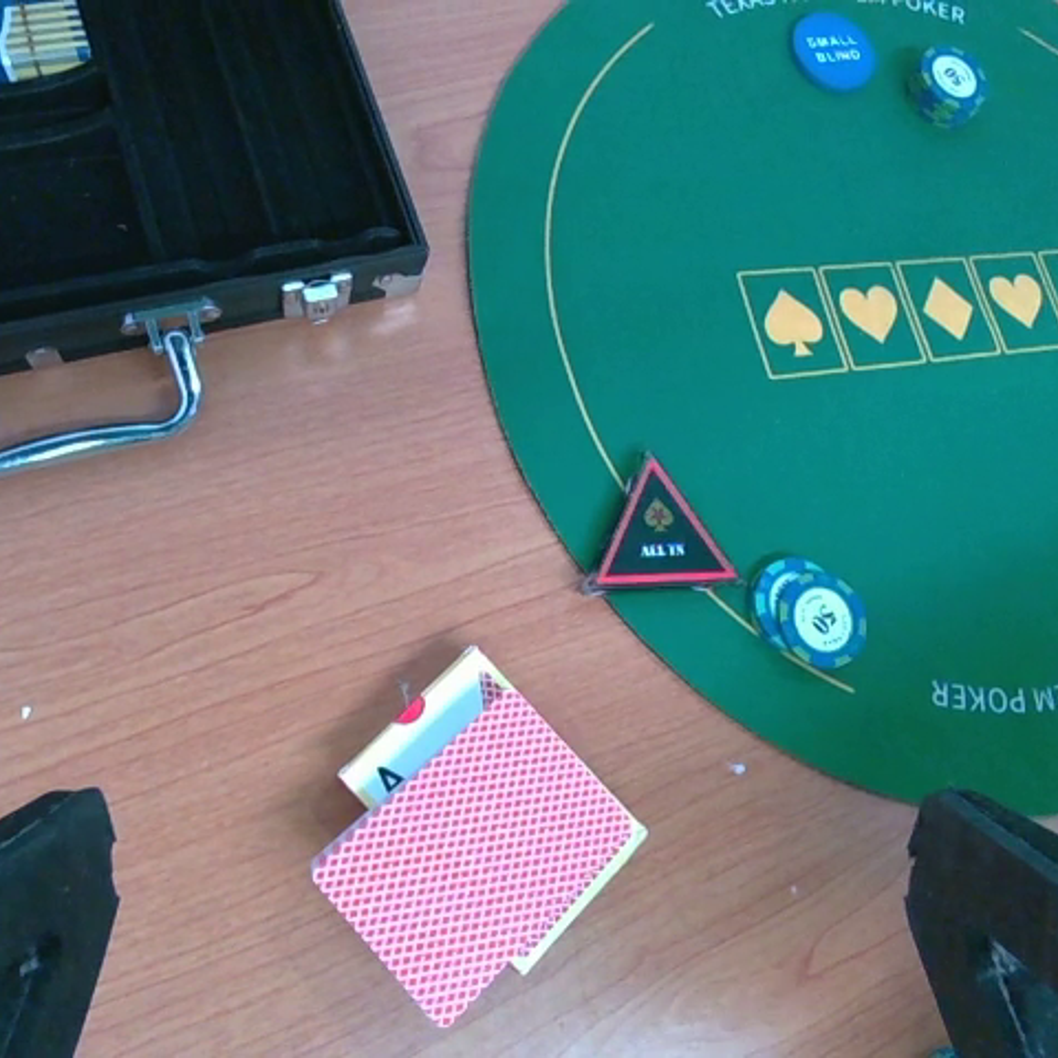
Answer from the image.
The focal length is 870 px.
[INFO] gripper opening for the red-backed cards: 3.6 in
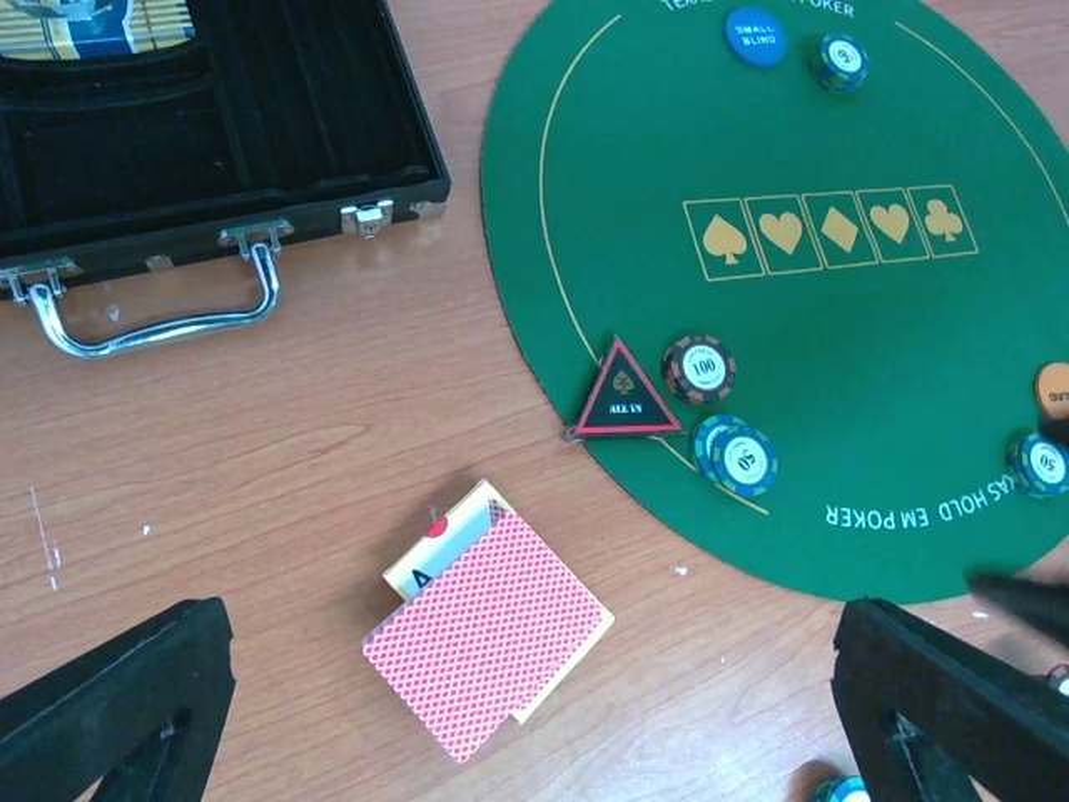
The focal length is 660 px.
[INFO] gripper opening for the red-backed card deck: 3.5 in
